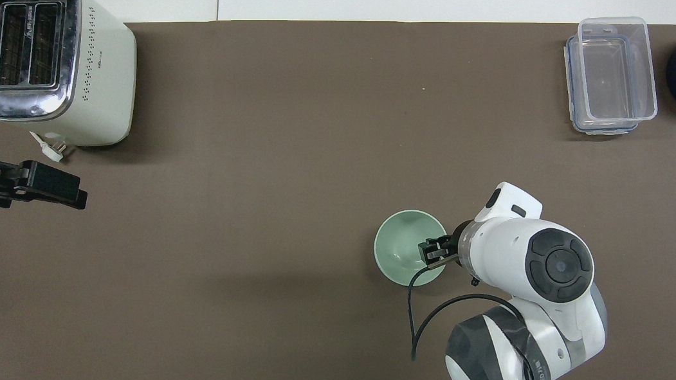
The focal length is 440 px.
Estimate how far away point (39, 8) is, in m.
0.729
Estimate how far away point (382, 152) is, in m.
0.877
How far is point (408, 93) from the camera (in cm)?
88.6
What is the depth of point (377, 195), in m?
0.862
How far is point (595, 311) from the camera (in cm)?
45.9
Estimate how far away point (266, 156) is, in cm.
87.6
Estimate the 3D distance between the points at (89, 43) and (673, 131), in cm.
108.5
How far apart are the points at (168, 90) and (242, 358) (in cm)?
54.8
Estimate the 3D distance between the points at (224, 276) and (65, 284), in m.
0.305
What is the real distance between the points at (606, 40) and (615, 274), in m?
0.467
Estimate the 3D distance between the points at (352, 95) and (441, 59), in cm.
19.4
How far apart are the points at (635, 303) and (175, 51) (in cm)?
103.3
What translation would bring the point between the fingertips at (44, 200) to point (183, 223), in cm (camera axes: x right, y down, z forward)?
-0.1, 3.9, 33.3
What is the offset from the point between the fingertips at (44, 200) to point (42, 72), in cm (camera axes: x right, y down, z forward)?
-17.9, -21.6, 21.7
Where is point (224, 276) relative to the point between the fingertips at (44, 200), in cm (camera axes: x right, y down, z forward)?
8.2, 14.1, 32.4
